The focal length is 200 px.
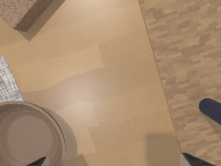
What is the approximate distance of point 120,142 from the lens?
23.5 cm

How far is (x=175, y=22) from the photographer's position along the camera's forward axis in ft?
3.483

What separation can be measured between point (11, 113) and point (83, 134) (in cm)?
8.4

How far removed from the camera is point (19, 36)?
22.8 centimetres

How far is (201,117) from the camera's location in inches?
43.82

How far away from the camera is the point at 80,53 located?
226 millimetres

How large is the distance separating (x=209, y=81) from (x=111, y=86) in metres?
1.011

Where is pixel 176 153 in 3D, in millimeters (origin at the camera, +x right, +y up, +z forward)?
(76, -80, 233)

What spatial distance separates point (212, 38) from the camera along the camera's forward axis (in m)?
1.060

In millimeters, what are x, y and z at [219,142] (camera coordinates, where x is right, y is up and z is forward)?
(605, -325, 1123)

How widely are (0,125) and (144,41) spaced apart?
0.613 ft

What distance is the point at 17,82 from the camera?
23.4 cm

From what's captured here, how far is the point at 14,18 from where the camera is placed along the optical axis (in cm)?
19.7

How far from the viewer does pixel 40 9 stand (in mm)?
212

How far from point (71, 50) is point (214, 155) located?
1.185 meters

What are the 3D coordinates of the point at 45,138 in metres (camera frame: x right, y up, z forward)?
(-0.076, -0.064, 0.235)

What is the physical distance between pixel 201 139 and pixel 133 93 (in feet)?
3.495
